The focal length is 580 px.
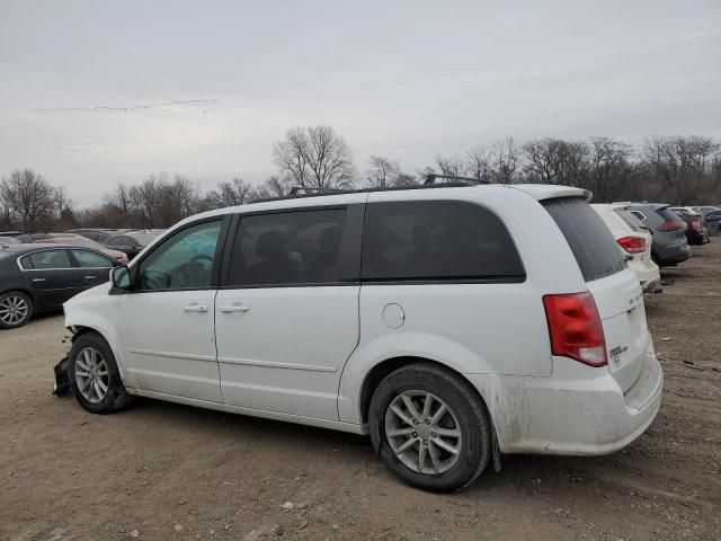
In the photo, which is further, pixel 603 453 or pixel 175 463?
pixel 175 463

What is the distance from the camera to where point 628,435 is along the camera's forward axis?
304 centimetres

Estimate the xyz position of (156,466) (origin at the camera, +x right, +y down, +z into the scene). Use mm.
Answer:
(-1404, 1342, 3984)

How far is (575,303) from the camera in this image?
2973 millimetres

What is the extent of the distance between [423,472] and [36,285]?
384 inches

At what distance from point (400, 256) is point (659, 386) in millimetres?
1758

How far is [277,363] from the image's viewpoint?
3.84 meters

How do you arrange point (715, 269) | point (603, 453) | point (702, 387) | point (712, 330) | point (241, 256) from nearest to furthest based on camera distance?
point (603, 453), point (241, 256), point (702, 387), point (712, 330), point (715, 269)

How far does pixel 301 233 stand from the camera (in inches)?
155

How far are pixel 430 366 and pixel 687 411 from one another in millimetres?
2430

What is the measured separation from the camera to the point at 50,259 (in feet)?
36.6

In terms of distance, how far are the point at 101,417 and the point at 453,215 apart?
11.8ft

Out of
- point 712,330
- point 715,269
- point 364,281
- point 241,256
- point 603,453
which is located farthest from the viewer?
point 715,269

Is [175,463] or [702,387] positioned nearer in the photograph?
[175,463]

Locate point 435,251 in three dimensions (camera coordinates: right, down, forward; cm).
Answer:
(44, -11, 338)

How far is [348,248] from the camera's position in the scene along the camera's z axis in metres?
3.68

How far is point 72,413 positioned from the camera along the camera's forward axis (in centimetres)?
519

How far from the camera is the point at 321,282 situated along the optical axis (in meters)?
3.73

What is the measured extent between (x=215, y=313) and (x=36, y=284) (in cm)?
823

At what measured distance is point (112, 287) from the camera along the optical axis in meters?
4.93

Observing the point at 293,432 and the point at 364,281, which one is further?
the point at 293,432

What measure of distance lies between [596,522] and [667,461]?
95 centimetres

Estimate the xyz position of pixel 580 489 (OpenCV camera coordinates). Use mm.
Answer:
(1263, 1256, 3328)
